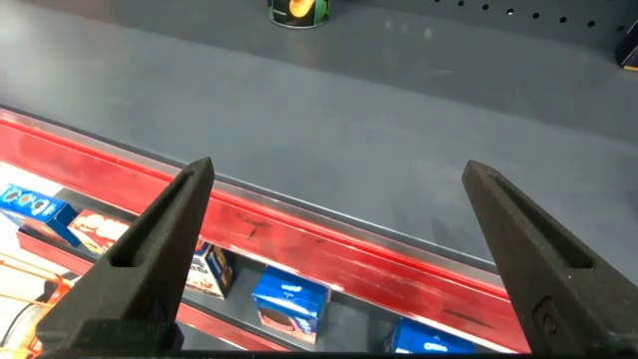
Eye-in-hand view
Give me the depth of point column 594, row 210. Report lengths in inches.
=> 7.5 in.
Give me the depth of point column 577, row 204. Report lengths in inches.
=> 7.6 in.
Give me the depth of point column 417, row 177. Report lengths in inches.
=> 8.0 in.
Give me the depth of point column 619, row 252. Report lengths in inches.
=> 6.8 in.
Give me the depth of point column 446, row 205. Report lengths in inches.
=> 7.5 in.
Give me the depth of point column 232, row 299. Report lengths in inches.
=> 20.8 in.
